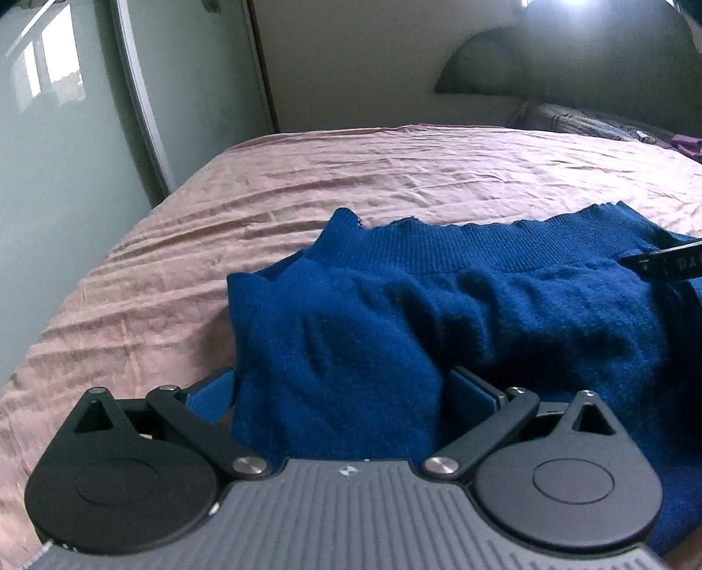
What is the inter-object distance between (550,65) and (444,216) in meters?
1.357

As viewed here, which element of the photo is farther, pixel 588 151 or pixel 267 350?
pixel 588 151

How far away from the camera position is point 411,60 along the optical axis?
3.581ft

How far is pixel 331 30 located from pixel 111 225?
1153 mm

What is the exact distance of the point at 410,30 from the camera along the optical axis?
1002 millimetres

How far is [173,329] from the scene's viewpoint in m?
0.207

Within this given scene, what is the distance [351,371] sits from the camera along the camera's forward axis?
0.456 ft

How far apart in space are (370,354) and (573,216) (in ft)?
0.782

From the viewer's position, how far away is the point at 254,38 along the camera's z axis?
42.38 inches

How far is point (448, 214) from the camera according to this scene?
0.284 m

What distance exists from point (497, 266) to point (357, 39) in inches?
53.36

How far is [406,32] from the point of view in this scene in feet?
3.313

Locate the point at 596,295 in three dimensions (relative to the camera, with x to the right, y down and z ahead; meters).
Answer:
(0.130, 0.001, 0.136)

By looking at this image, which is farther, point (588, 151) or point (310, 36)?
point (310, 36)

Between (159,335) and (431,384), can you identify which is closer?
(431,384)

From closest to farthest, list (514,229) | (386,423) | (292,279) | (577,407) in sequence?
1. (577,407)
2. (386,423)
3. (292,279)
4. (514,229)

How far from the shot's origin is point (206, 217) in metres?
0.351

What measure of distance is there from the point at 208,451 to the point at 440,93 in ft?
4.830

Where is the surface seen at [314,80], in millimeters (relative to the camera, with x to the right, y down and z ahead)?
(-151, -938, 1214)

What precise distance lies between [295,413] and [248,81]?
142.6 centimetres

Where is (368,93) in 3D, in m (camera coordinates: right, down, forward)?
(0.083, -0.862, 1.220)

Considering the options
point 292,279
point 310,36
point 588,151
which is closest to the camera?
point 292,279

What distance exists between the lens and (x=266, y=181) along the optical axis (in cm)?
41.1
